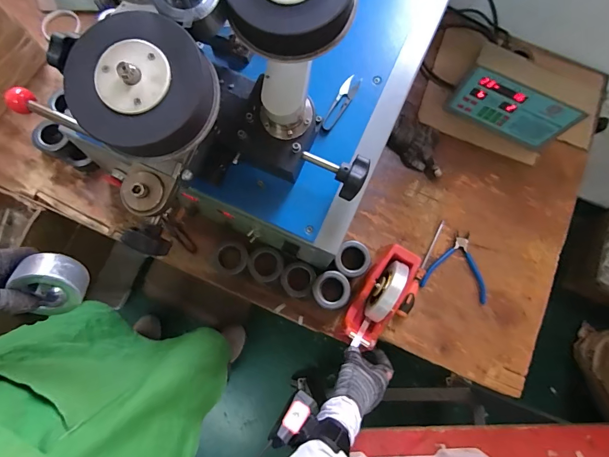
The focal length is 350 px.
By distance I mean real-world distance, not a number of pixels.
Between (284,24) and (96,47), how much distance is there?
17.9 centimetres

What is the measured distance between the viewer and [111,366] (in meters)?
0.601

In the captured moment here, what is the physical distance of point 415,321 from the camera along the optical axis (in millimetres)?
705

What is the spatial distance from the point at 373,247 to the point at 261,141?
35.8 cm

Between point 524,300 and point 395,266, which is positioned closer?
point 395,266

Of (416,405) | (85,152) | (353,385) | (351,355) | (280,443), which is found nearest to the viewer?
(280,443)

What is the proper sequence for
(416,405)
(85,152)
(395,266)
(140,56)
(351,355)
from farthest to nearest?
(416,405) → (85,152) → (395,266) → (351,355) → (140,56)

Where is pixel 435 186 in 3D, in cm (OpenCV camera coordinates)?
(28.7, -9.1, 76.9)

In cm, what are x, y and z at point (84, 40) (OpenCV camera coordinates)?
(-21.1, -18.0, 33.8)

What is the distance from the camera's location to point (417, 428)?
630 mm

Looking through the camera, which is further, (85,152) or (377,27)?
(85,152)

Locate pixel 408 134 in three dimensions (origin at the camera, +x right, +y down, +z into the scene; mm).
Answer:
(225, -203, 759)

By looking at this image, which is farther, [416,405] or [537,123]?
[416,405]

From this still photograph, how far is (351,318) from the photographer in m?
0.638

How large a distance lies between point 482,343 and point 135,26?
761 millimetres

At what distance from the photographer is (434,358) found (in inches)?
27.22

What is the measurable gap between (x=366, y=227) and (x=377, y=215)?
0.036 m

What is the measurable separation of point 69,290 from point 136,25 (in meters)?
0.288

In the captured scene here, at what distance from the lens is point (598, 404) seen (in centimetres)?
114.5

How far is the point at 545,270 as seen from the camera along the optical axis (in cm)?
72.8

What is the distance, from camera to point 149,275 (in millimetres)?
1323

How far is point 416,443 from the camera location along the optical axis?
2.019ft

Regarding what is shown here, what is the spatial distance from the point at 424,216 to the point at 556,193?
0.977ft
